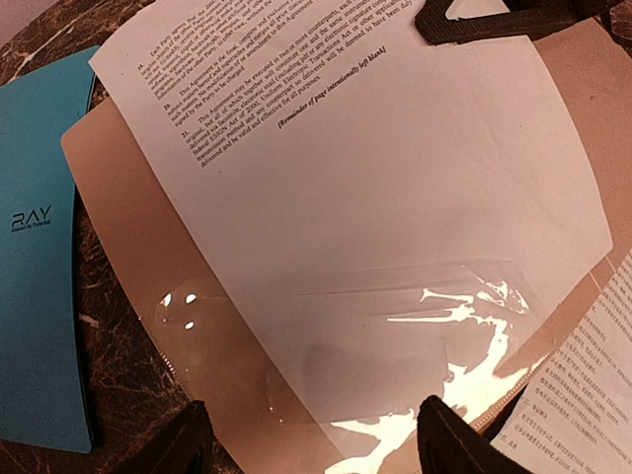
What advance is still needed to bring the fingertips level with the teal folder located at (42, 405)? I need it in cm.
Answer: 3
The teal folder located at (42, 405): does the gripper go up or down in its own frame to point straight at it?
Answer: down
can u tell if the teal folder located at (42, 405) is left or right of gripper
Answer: left
